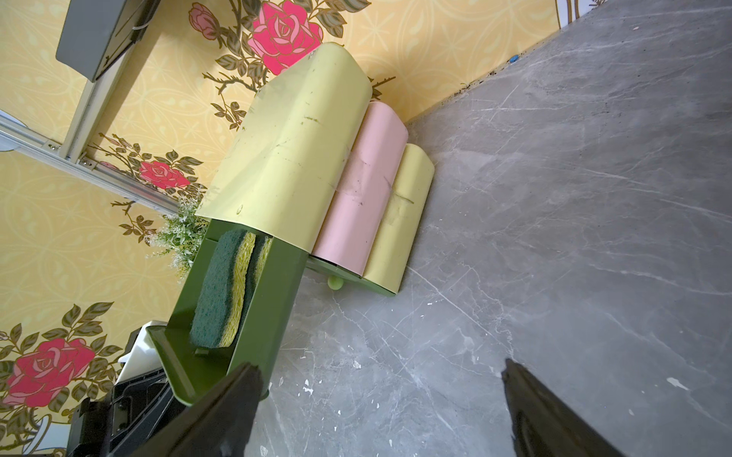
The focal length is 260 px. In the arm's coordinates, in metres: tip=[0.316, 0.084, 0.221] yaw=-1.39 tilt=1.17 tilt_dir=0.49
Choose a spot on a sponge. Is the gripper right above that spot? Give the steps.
Sponge: pixel (222, 293)
Spot straight below the gripper: (515, 404)
Gap right in the image ≈ -0.242 m
Gap up in the image ≈ 0.098 m
Image right, in the arm's axes = (cos(yaw), sin(yaw)) = (cos(-1.39), sin(-1.39)) = (0.180, -0.984)
Image up, in the arm's axes = (-sin(yaw), cos(yaw)) = (0.984, 0.180)
Move = gap right × image right + gap up × image up = -0.242 × (0.180, -0.984) + 0.098 × (0.984, 0.180) = (0.053, 0.256) m
Goal = tip + move = (0.316, 0.084) + (0.053, 0.256) = (0.369, 0.340) m
Length of the move = √(0.053² + 0.256²) = 0.261 m
Lined up (within 0.02 m)? 0.261 ≥ 0.02, so no
